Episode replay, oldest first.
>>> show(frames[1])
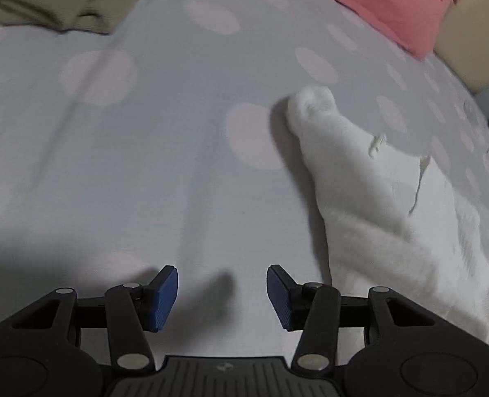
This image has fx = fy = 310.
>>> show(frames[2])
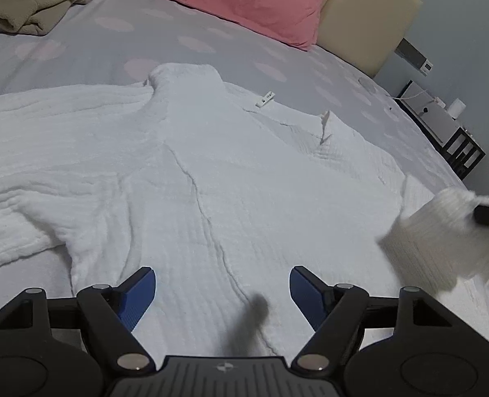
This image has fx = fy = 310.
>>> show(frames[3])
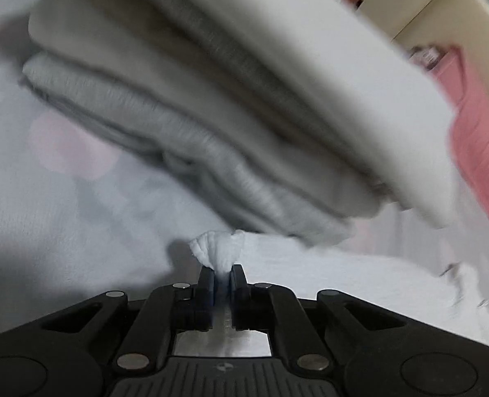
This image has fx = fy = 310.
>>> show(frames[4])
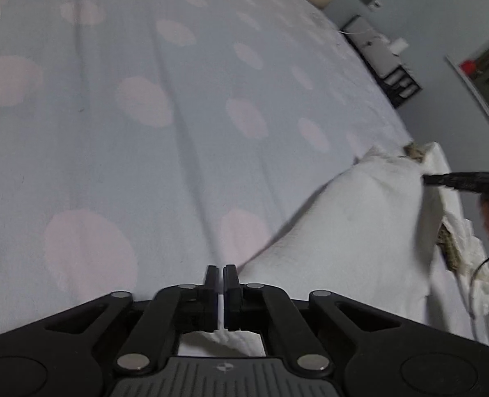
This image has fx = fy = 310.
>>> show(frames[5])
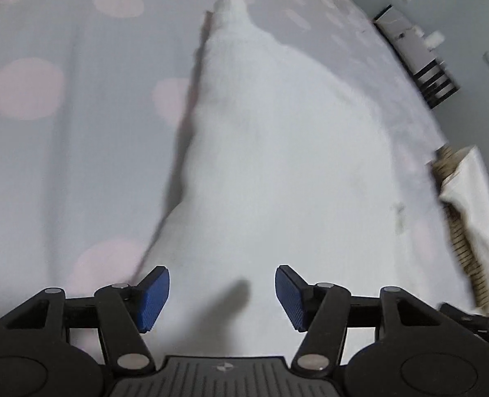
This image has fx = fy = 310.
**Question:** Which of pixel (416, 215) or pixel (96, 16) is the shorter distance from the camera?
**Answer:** pixel (96, 16)

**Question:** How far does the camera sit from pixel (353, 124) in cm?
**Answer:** 42.1 cm

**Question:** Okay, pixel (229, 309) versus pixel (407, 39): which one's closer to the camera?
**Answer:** pixel (229, 309)

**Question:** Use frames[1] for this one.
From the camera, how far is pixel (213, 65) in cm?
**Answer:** 27.4 cm

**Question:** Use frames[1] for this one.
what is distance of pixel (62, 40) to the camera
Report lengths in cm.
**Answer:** 20.8 cm

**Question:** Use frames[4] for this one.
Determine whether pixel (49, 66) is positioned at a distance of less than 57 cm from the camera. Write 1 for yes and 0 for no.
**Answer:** 1

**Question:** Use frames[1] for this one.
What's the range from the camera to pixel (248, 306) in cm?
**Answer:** 18.6 cm

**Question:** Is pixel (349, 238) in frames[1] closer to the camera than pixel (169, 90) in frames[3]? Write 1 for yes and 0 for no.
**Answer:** 0

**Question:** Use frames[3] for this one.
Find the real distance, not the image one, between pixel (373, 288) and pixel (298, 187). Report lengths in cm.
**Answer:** 13.8 cm

